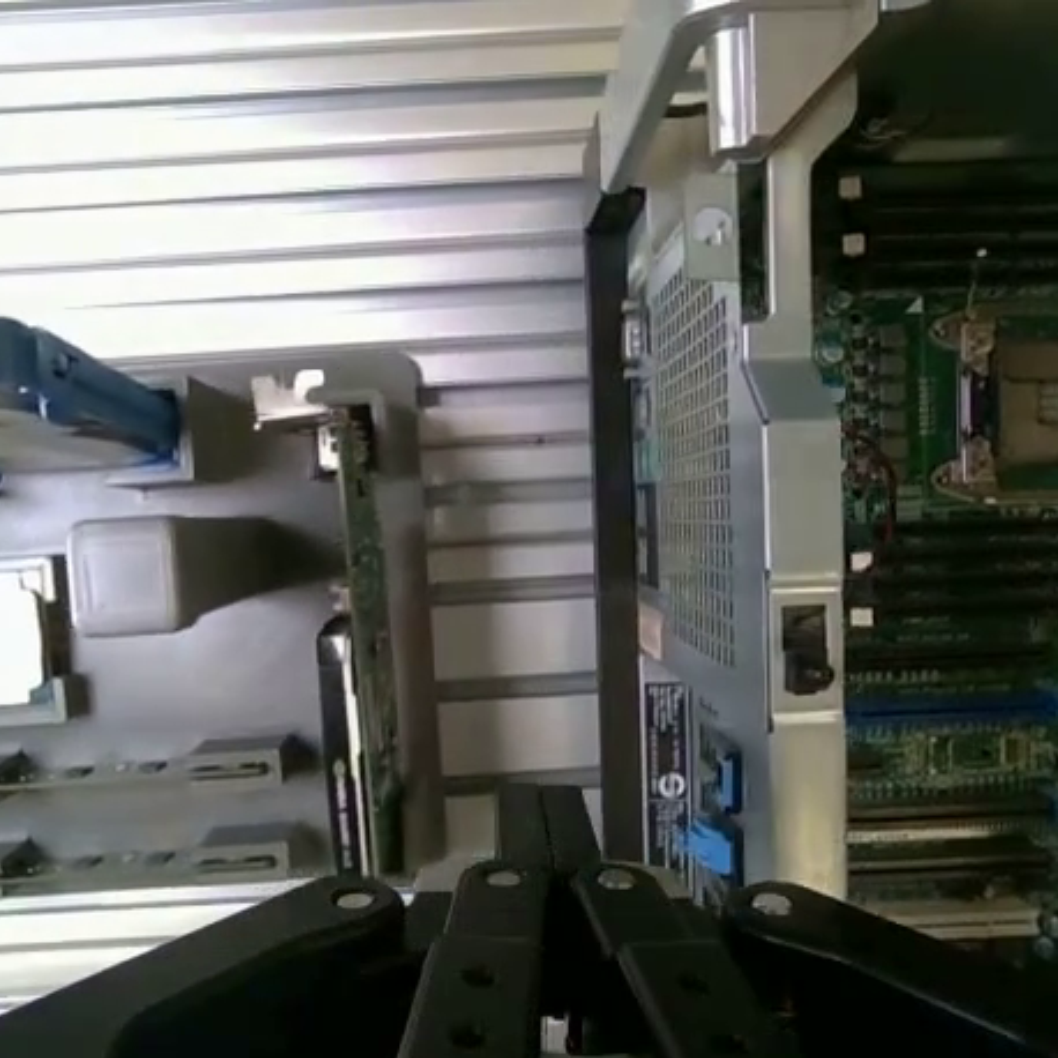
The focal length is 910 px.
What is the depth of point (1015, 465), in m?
0.348
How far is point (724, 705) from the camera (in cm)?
23.5
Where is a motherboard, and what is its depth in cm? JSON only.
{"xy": [1008, 306], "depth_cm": 34.6}
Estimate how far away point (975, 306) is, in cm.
34.6
